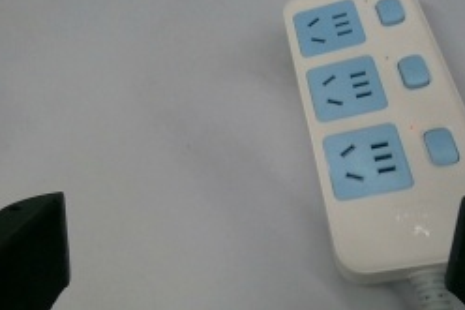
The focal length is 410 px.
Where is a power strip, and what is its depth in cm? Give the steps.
Pixel: (402, 162)
Edge pixels: (313, 148), (462, 104)
Apparent size = sqrt((462 - 313)^2 + (148 - 104)^2) = 155 px
Physical size: about 7.0 cm
Depth = focal length * physical size / apparent size = 410 * 7.0 / 155 = 18.5 cm
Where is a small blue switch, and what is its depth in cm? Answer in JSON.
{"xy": [439, 143], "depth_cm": 18.0}
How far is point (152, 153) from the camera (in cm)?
25.8
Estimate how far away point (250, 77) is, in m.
0.259
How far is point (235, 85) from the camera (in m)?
0.260
